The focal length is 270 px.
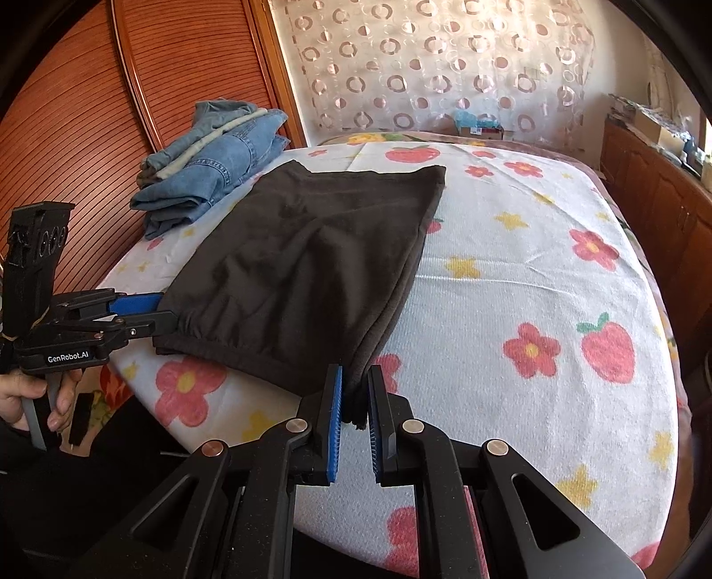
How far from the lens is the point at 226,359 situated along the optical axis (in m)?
0.17

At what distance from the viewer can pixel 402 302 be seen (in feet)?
0.53

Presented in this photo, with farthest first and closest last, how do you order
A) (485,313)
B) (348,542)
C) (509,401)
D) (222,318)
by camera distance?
(222,318), (485,313), (509,401), (348,542)

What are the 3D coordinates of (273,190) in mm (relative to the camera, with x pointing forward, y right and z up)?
(295, -90, 136)

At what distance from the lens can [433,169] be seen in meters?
0.27

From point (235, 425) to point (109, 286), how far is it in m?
0.35

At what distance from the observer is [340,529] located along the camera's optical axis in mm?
96

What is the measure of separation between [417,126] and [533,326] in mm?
2125

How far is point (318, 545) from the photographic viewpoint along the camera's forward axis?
93 millimetres

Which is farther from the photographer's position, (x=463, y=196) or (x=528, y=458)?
(x=463, y=196)

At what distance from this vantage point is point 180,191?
0.988 feet

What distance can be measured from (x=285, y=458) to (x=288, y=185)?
0.30 metres

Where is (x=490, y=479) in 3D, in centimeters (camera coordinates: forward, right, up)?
(5.7, 3.7, -4.5)

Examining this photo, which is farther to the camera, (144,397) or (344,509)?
(144,397)

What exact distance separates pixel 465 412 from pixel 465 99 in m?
2.13

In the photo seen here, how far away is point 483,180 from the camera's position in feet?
0.88

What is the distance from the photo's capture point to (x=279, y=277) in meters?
0.20

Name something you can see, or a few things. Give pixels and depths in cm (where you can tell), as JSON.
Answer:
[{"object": "wooden slatted panel", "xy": [89, 112]}, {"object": "small box", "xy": [479, 129], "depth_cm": 143.0}, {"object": "pants", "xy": [312, 258], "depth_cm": 20.5}]
